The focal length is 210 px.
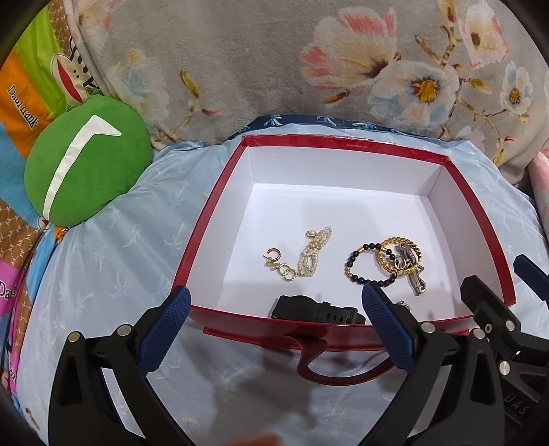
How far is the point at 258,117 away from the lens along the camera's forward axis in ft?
1.34

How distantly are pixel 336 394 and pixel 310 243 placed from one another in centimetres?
18.2

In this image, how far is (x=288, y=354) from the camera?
0.18m

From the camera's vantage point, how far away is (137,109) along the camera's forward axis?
378mm

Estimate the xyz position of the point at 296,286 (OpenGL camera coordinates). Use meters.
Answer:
(0.024, -0.072, -0.229)

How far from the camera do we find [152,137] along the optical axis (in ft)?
1.47

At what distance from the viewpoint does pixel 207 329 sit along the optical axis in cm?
19.9

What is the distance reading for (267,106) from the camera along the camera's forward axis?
38.8 centimetres

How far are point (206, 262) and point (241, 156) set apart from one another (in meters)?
0.15

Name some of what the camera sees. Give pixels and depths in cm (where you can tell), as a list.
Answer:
- black bead bracelet [364,266]
- gold chain bracelet [400,254]
- black watch [316,309]: 18.1 cm
- grey floral blanket [275,58]: 29.0 cm
- red box [347,141]: 26.9 cm
- pearl bracelet [314,252]

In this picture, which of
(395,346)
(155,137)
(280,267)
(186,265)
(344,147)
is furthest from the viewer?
(155,137)

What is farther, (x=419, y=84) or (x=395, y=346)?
(x=419, y=84)

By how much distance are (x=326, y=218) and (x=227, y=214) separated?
136mm

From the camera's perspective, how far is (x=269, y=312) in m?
0.21

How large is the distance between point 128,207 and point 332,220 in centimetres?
37.3

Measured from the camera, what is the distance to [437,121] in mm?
341

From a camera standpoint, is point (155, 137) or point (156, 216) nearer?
point (156, 216)

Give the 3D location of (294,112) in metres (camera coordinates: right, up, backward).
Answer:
(0.042, 0.229, -0.396)
